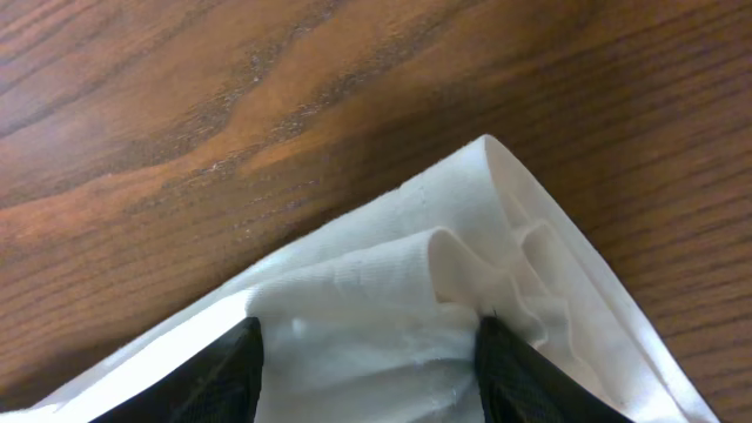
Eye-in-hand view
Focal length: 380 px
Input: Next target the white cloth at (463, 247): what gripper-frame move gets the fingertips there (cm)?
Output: right by 2.1; up by 2.6; forward by 0.6
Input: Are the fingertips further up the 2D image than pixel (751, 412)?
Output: yes
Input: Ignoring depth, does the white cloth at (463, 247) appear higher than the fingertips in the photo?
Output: yes
